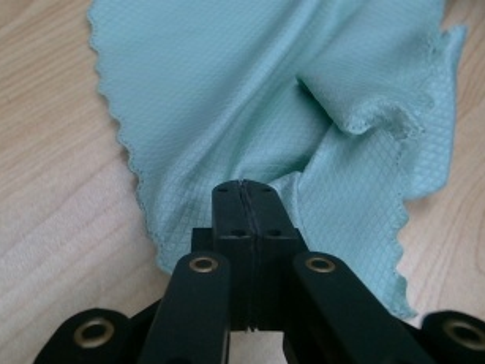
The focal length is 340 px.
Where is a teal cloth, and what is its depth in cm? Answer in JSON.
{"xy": [286, 94], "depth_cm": 14.2}
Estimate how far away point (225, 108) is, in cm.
13.0
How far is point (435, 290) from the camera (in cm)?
12.6
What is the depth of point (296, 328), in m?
0.07
